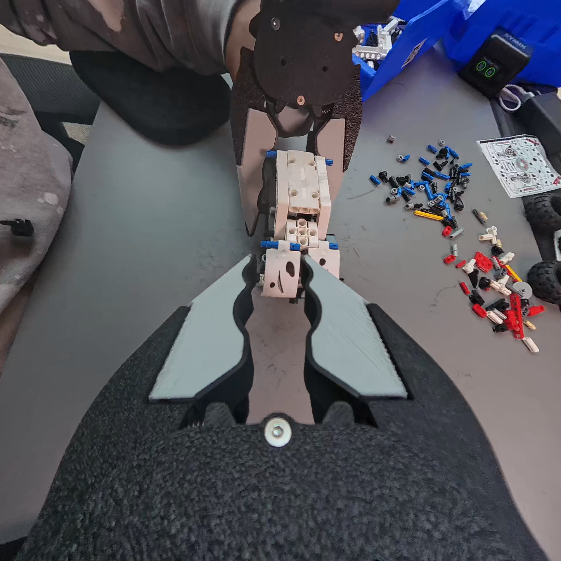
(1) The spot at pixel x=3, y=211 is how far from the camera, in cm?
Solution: ~17.0 cm
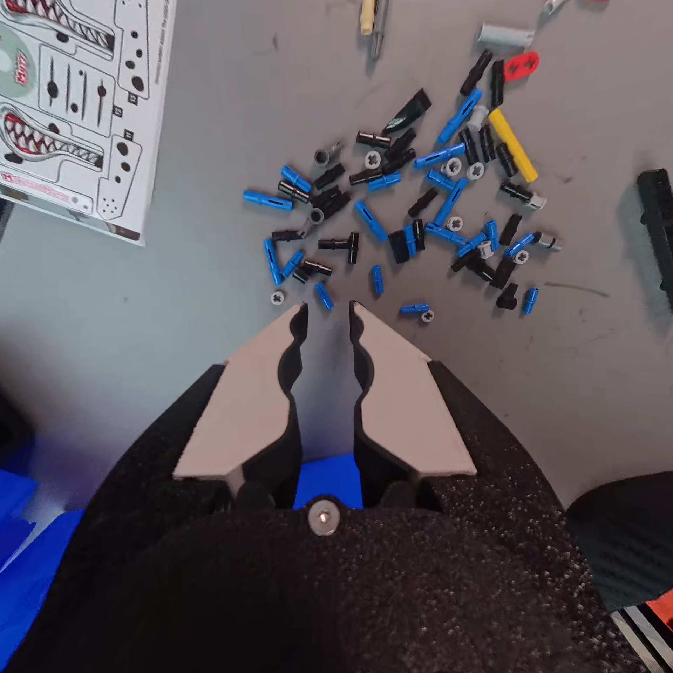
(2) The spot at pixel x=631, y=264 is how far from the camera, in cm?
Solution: ~16.8 cm
